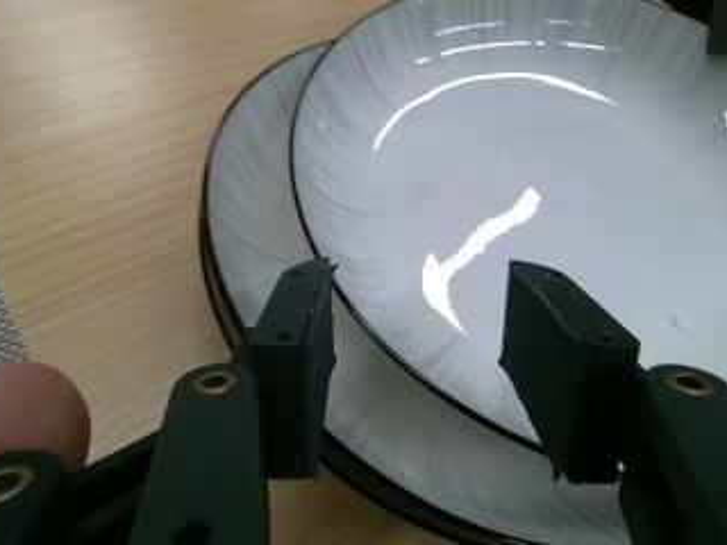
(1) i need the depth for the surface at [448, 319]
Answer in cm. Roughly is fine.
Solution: 16 centimeters.
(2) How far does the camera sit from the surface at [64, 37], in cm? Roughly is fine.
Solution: I'd estimate 21 centimeters.
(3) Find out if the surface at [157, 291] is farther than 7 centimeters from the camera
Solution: yes
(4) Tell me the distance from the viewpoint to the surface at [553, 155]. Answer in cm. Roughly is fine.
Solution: 20 centimeters or so.
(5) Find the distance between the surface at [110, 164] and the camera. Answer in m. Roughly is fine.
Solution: The surface at [110, 164] sits about 0.17 meters away.
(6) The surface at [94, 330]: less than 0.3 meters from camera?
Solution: yes
